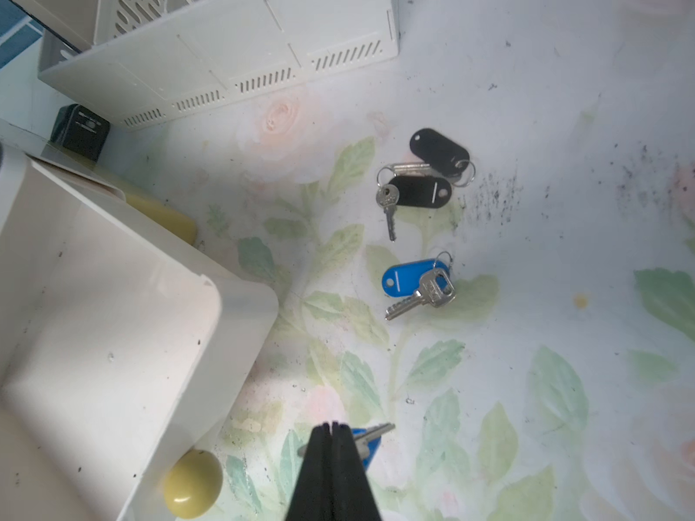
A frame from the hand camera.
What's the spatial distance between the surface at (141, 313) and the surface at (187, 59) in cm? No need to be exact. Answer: ~21 centimeters
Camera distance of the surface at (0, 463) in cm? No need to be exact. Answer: ~18 centimeters
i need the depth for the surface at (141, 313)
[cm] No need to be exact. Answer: ~20 centimeters
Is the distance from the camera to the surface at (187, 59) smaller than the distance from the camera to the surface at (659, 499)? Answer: No
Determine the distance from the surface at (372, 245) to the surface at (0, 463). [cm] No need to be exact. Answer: ~30 centimeters
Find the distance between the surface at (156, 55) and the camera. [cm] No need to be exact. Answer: ~24 centimeters
